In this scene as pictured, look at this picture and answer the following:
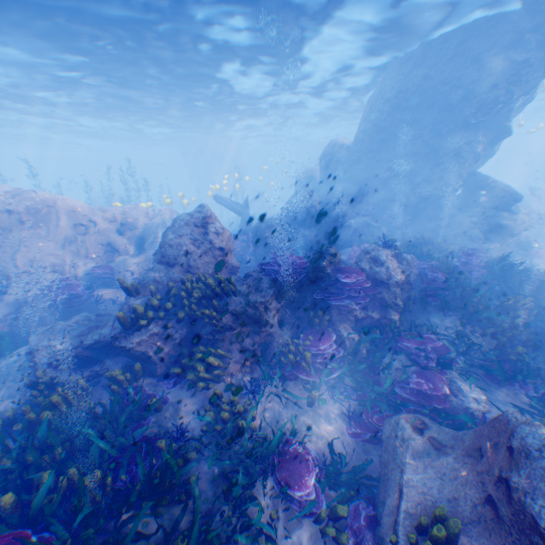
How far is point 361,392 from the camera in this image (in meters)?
6.97

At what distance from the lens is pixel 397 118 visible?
18.3 metres

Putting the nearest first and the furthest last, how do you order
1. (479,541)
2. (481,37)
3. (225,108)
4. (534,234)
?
(479,541) < (481,37) < (534,234) < (225,108)

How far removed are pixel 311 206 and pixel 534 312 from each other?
14.5 m

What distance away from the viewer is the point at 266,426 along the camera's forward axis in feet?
20.2

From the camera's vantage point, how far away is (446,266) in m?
10.8

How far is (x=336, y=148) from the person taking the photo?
2283 centimetres

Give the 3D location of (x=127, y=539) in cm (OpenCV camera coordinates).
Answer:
(-186, 341, 348)

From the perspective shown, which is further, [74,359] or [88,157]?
[88,157]

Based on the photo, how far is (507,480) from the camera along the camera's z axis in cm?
353

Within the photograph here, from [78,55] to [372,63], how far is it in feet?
60.3

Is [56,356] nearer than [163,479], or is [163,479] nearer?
[163,479]

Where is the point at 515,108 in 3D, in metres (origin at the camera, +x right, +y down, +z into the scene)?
(14.72, -9.93, 16.50)

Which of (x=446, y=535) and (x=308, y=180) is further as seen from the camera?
(x=308, y=180)

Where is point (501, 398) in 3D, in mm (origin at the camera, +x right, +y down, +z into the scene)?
(5752, 3160, 6855)

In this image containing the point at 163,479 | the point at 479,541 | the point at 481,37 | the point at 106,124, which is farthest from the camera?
the point at 106,124

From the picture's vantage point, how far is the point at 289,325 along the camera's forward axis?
7.95 metres

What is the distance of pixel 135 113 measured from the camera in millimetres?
29109

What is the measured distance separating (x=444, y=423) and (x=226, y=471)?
15.9 feet

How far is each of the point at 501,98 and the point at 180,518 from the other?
20.7 m

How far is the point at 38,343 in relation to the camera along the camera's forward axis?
23.7 feet

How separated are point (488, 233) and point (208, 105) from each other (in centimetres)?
2629

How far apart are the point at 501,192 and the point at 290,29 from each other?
14937 millimetres
